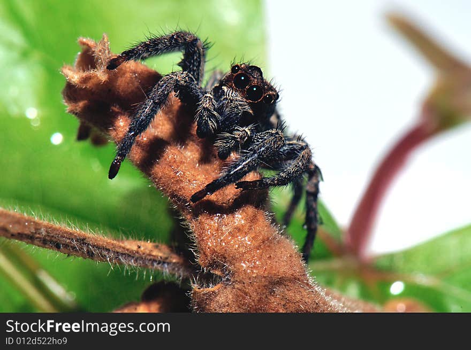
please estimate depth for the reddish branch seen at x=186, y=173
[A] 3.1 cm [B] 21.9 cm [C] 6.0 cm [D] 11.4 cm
[A]
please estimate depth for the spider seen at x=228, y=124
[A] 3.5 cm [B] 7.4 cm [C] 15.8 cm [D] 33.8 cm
[A]
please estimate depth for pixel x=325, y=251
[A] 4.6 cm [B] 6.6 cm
[A]
